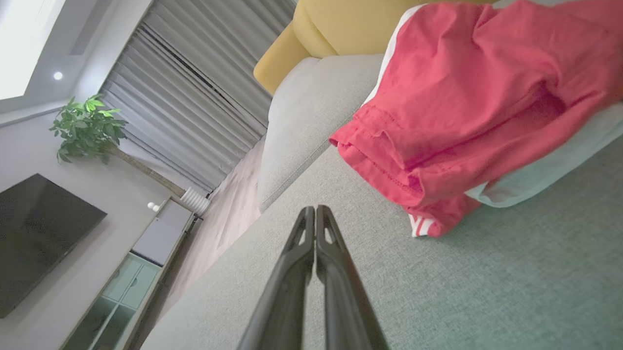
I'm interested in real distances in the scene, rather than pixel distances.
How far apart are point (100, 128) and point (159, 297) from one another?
2047 millimetres

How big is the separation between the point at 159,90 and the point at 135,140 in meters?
0.851

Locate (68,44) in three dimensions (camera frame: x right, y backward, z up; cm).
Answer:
(-269.9, -264.5, 146.1)

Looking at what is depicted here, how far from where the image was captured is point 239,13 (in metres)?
3.125

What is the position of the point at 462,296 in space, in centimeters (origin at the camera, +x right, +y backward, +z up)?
(8.6, -13.0, -7.0)

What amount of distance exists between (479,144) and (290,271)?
0.409 feet

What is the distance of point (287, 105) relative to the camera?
1160 mm

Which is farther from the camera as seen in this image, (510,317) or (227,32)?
(227,32)

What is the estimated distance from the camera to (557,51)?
0.124m

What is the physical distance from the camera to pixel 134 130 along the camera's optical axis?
3.518 meters

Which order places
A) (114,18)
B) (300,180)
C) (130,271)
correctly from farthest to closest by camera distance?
(114,18) → (130,271) → (300,180)

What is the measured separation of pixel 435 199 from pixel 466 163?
0.024 meters

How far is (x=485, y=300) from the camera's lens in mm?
122

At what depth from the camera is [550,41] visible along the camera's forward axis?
13.9cm

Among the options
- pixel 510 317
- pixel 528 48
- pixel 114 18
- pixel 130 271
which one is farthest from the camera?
pixel 114 18

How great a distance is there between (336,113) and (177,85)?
11.512 ft

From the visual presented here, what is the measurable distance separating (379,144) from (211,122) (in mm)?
3823

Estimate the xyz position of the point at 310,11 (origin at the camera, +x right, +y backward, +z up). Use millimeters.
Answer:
(-5, -1301, 842)

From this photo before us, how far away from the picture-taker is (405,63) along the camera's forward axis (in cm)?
22.0

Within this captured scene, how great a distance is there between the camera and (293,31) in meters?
2.452

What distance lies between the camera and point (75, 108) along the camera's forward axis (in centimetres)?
269.3

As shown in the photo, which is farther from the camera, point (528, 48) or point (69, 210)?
point (69, 210)

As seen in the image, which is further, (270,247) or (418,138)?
(270,247)
